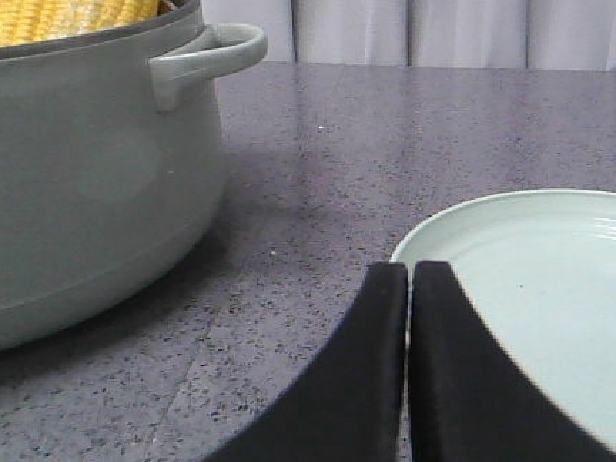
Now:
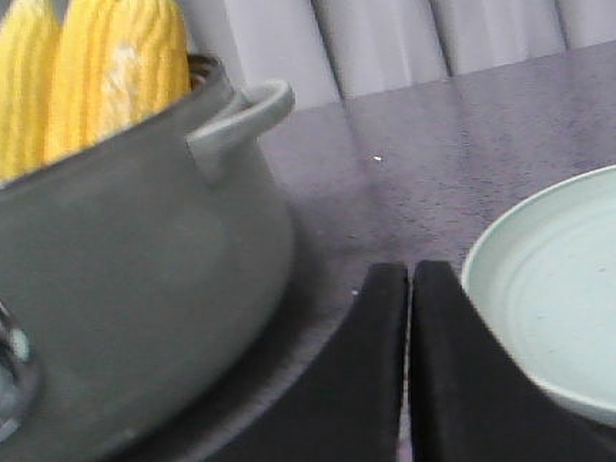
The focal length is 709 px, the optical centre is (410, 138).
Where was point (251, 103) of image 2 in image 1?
[221, 42]
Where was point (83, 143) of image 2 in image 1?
[30, 36]
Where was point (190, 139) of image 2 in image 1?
[152, 61]
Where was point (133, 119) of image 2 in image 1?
[91, 25]
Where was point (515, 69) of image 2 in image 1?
[473, 74]
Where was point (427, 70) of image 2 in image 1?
[386, 54]
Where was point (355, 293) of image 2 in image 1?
[275, 254]
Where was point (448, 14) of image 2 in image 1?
[421, 5]
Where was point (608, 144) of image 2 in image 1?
[548, 167]
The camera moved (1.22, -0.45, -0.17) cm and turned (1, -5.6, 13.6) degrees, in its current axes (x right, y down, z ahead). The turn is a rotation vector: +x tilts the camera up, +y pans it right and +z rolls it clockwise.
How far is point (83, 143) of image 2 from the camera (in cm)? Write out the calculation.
Match in image 1: (30, 36)
Lens distortion: small
With the camera's turn undone = (30, 36) rotated by (-1, 5.6, -13.6) degrees = (104, 133)
Shift in x = 104 - 83 = 21 px
Pixels from centre = 104 - 410 = -306 px
Depth = (focal length * move right - pixels from centre * move ahead) / shift = (709 * 1.22 - (-306) * (-0.17)) / 21 = (864.98 - 52.02) / 21 = 812.96 / 21 = 38.7 cm
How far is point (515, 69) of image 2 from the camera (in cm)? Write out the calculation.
Match in image 1: (473, 74)
Lens distortion: small
With the camera's turn undone = (473, 74) rotated by (-1, 5.6, -13.6) degrees = (527, 64)
Shift in x = 527 - 515 = 12 px
Pixels from centre = 527 - 410 = 117 px
Depth = (focal length * move right - pixels from centre * move ahead) / shift = (709 * 1.22 - 117 * (-0.17)) / 12 = (864.98 - (-19.89)) / 12 = 884.87 / 12 = 73.7 cm
